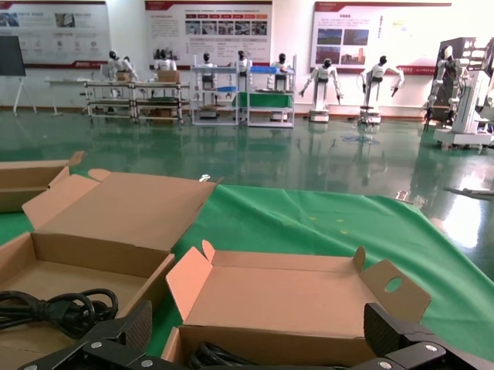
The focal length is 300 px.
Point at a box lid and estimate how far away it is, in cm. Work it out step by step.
Position in the image: (147, 211)
Edges: (35, 197), (195, 217)
Apparent size = √((195 - 35)² + (217 - 197)²) = 161 px
Physical size ≈ 28.3 cm
Distance = focal length · physical size / apparent size = 300 · 28.3 / 161 = 52.7 cm
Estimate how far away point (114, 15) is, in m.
5.97
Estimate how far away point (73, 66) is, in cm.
626.5
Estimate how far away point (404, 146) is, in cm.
462.6
